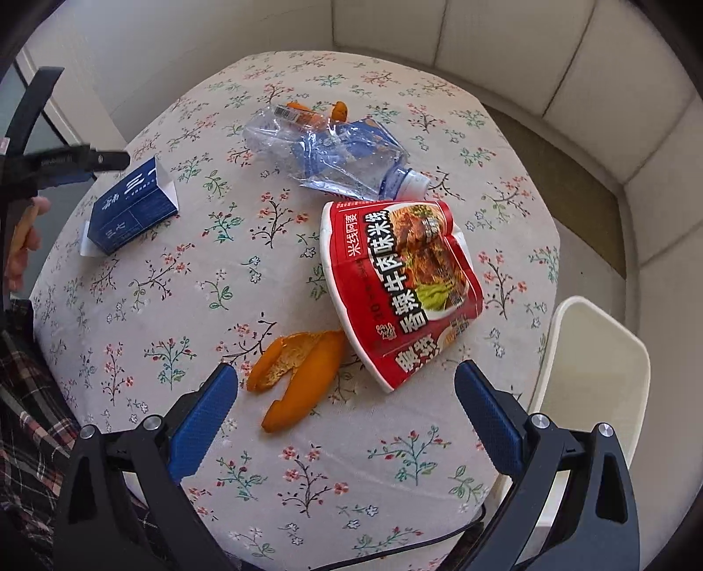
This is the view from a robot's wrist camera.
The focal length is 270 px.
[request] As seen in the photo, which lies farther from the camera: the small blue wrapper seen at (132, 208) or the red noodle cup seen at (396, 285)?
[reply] That's the small blue wrapper.
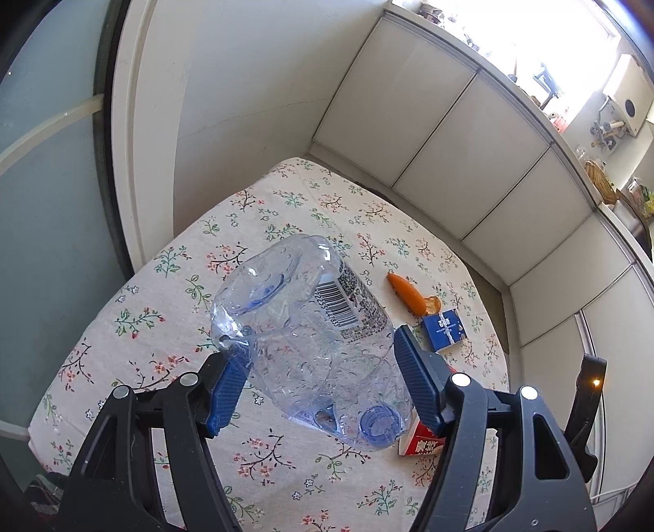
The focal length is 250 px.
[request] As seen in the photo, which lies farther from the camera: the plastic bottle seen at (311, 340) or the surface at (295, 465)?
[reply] That's the surface at (295, 465).
